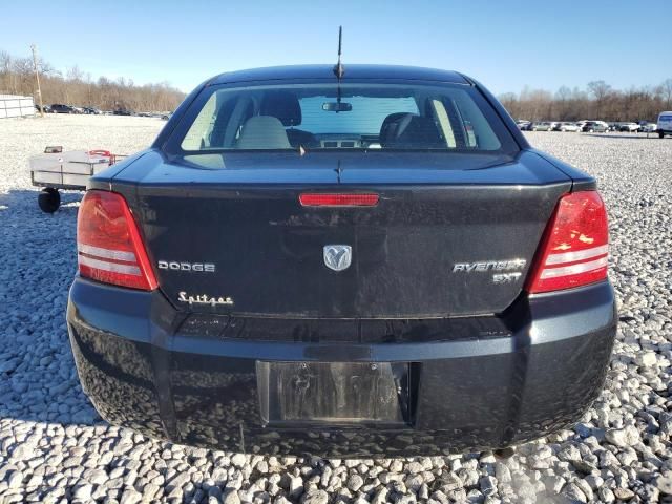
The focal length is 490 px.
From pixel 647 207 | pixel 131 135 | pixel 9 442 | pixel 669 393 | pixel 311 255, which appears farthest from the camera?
pixel 131 135

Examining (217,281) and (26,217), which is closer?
(217,281)

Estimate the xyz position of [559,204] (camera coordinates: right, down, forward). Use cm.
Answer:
(69, -15, 150)

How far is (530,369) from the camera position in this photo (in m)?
1.46

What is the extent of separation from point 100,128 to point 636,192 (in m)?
29.6

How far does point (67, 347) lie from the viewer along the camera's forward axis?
2.98 m

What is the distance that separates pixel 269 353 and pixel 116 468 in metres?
1.06

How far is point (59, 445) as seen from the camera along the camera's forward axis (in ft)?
6.91

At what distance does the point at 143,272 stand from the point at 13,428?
4.33ft

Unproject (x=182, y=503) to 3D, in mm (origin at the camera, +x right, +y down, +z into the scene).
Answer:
(-572, 935, 1810)

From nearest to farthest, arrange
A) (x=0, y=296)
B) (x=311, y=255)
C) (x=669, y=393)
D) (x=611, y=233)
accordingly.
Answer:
(x=311, y=255) < (x=669, y=393) < (x=0, y=296) < (x=611, y=233)

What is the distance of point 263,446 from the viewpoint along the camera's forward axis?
152 cm

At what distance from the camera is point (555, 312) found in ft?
4.89

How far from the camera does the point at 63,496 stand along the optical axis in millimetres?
1826

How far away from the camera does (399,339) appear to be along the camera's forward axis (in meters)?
1.43

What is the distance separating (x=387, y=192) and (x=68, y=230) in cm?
551

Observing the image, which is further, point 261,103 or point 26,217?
point 26,217

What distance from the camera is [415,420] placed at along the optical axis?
58.1 inches

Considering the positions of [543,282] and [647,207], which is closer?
[543,282]

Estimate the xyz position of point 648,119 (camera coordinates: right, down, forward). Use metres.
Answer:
(49.12, -20.89, 76.56)

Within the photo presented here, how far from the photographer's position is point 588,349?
154 cm

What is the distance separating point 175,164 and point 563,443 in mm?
2005

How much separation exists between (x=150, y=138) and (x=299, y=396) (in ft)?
76.8
